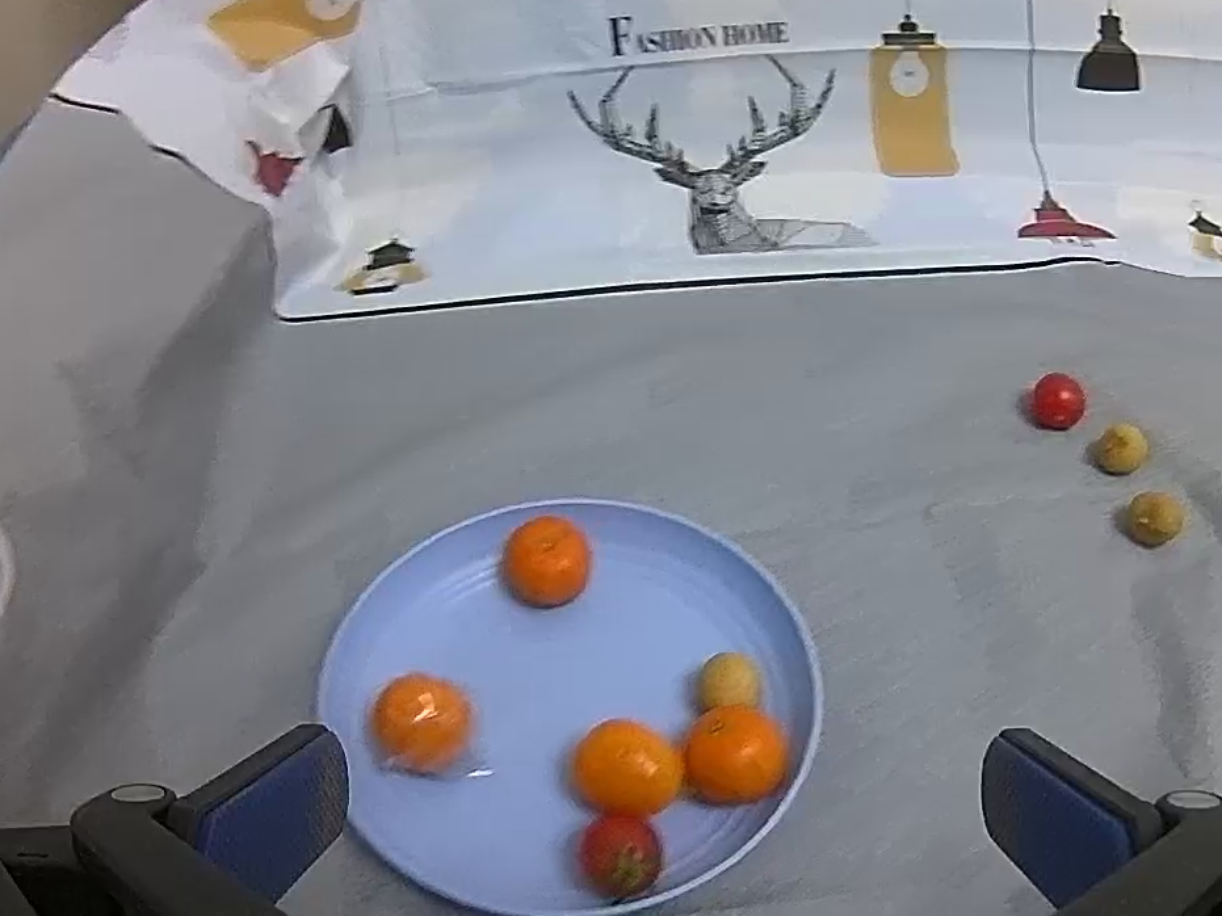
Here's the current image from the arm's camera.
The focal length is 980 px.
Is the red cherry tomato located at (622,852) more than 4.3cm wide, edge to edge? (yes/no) No
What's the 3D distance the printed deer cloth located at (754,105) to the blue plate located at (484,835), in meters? Approximately 0.542m
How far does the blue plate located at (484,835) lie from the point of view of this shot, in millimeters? Approximately 346mm
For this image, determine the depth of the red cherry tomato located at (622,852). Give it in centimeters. Approximately 32.1cm
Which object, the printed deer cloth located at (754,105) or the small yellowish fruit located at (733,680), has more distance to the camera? The printed deer cloth
